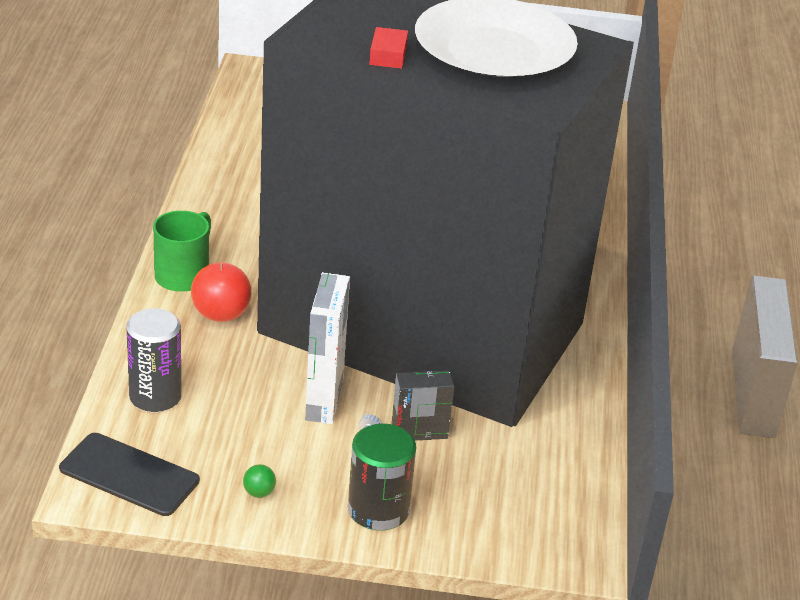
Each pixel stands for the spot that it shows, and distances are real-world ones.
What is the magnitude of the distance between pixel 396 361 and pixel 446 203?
268 mm

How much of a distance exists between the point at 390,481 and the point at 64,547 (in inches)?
50.27

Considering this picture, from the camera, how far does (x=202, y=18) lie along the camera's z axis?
4564 millimetres

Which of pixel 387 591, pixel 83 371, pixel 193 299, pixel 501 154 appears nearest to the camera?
pixel 501 154

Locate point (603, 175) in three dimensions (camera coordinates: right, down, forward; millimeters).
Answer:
(260, -159, 2052)

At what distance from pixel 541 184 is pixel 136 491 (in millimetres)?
598

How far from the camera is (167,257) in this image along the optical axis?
86.43 inches

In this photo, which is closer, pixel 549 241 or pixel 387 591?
pixel 549 241

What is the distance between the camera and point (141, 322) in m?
1.975

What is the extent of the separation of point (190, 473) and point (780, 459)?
1.688 metres

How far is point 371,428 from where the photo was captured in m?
1.871

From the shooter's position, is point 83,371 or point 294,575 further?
point 83,371

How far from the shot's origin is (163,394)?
6.588ft

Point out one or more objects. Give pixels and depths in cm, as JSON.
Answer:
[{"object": "plate", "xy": [496, 37], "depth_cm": 194.4}, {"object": "mug", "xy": [180, 248], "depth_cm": 218.2}]

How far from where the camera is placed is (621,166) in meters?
2.566

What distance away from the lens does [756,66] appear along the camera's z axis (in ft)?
15.017

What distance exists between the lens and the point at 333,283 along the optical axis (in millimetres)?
1981

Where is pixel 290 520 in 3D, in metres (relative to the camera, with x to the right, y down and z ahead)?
(-0.129, 0.260, 1.897)
